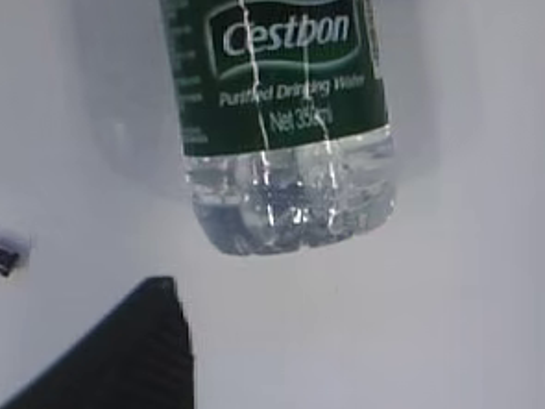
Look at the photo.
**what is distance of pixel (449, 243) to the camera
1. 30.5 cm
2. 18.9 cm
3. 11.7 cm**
1. 30.5 cm

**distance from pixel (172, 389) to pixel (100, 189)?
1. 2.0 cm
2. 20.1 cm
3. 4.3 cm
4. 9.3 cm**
2. 20.1 cm

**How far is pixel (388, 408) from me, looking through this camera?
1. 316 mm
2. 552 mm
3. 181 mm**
1. 316 mm

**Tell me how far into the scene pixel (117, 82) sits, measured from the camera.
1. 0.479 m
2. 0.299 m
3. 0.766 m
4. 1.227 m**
2. 0.299 m

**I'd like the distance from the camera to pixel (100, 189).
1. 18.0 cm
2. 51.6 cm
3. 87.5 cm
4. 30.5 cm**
4. 30.5 cm

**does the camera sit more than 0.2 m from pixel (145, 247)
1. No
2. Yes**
2. Yes

